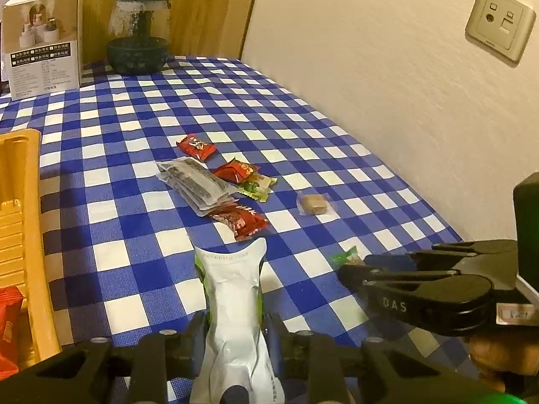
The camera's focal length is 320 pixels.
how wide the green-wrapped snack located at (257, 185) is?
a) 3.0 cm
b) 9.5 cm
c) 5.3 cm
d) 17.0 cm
a) 3.0 cm
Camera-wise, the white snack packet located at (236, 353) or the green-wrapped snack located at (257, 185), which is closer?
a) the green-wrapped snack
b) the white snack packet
b) the white snack packet
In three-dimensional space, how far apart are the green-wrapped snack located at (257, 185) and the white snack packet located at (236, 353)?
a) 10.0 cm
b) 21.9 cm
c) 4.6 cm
b) 21.9 cm
